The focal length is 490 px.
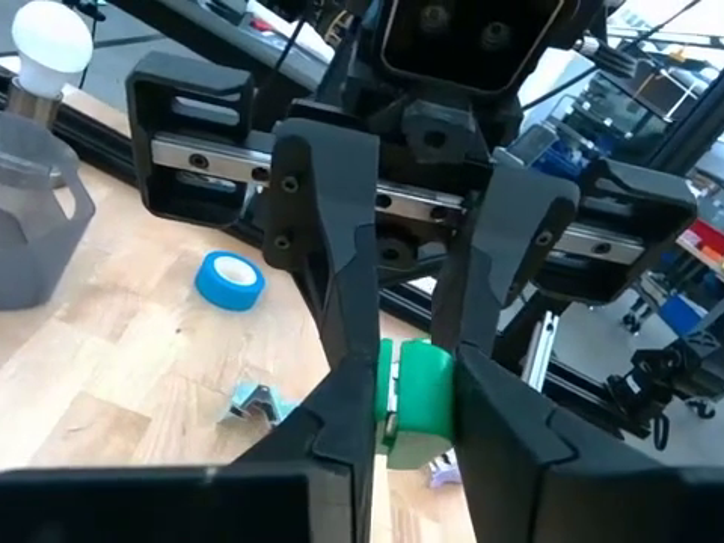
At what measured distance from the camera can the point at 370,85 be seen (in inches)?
6.28

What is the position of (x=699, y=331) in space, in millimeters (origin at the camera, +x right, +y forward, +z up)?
(477, 683, -84)

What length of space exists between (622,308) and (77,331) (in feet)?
16.39

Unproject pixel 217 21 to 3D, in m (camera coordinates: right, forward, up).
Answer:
(-0.230, 0.777, 0.398)

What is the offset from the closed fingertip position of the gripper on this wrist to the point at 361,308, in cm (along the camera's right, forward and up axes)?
(-1.1, 1.5, 1.1)

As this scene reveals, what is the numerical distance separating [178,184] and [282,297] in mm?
344

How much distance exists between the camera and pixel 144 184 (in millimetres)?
166

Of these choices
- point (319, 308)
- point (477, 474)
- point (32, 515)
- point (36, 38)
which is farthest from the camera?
point (36, 38)

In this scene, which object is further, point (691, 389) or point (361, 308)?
point (691, 389)

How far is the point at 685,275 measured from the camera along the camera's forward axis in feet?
12.86

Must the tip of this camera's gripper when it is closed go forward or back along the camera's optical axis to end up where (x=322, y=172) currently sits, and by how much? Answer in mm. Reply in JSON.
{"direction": "forward", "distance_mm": 28}

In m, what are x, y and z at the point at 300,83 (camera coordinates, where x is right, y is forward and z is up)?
(-0.097, 0.779, 0.299)

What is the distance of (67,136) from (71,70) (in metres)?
0.13

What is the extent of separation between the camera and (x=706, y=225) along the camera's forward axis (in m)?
3.79

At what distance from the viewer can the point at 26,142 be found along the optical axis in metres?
0.40

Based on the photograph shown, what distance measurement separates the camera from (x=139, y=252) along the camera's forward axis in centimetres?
45.2

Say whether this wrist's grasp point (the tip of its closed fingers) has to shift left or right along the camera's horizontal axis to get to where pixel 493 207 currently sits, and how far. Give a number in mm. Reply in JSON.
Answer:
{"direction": "right", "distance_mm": 29}

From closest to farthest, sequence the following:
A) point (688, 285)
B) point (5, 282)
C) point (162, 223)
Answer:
point (5, 282)
point (162, 223)
point (688, 285)

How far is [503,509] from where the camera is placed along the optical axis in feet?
0.23

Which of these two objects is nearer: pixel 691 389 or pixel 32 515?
pixel 32 515

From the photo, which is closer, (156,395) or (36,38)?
(156,395)

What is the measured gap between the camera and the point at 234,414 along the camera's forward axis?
13.29 inches

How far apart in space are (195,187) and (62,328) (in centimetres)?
23.0

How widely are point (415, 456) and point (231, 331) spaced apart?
0.36 m

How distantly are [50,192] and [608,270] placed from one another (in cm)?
40.6

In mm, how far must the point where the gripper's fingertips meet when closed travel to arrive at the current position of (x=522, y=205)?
66

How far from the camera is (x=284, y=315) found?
19.46 inches
